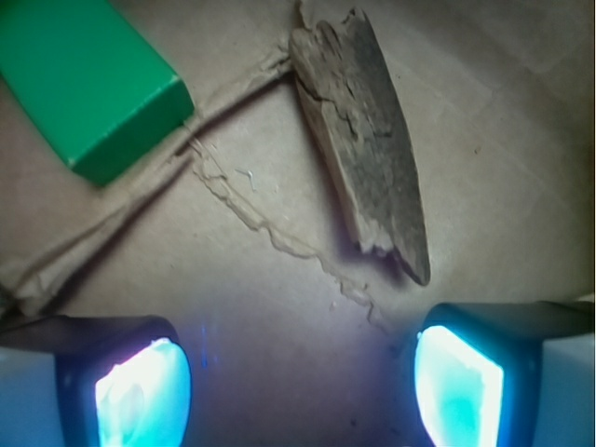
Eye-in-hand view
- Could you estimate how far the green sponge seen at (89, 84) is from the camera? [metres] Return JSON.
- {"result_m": 0.061}
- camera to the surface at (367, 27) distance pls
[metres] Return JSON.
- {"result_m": 0.075}
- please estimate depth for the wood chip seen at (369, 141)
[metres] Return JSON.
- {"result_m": 0.071}
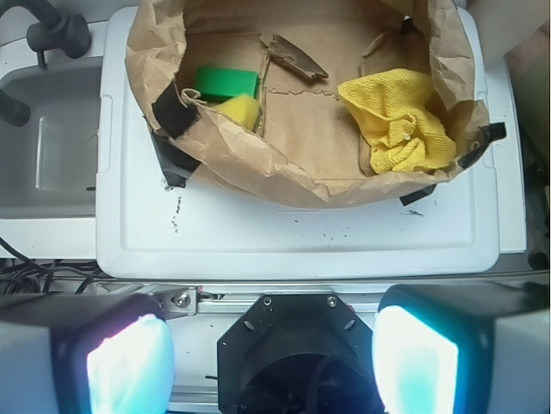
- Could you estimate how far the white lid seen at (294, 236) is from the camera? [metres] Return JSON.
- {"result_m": 0.283}
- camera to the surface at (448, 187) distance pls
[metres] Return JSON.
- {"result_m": 0.281}
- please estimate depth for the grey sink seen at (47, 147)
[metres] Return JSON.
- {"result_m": 0.367}
